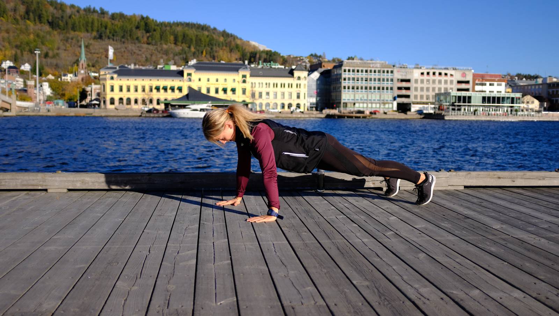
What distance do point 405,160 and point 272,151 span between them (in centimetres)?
1674

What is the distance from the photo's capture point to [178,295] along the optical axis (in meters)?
2.29

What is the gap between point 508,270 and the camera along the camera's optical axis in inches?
106

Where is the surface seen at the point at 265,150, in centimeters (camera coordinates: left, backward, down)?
(11, -374, -6)

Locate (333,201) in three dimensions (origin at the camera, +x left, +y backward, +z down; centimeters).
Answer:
(-53, -477, 43)

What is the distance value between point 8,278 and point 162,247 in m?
0.89

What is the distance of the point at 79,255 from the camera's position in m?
2.92

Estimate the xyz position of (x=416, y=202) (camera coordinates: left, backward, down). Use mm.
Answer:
(-1281, -4551, 413)

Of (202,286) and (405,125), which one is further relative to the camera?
(405,125)

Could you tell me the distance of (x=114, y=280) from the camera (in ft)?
8.13

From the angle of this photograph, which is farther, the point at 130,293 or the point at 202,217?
the point at 202,217

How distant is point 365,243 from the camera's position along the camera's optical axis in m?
3.23

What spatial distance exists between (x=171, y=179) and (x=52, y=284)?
2.89 meters

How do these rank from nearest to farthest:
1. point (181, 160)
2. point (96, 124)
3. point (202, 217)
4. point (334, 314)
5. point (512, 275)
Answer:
1. point (334, 314)
2. point (512, 275)
3. point (202, 217)
4. point (181, 160)
5. point (96, 124)

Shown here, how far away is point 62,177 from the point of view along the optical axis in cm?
507

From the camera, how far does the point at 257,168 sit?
632 inches

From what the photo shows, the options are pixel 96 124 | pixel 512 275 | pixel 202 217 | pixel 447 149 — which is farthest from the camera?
pixel 96 124

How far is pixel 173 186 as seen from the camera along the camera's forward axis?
17.4ft

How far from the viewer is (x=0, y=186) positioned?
504 centimetres

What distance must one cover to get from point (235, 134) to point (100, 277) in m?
1.64

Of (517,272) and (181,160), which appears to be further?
(181,160)

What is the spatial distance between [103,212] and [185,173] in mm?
1274

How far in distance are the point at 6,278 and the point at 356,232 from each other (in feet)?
7.24
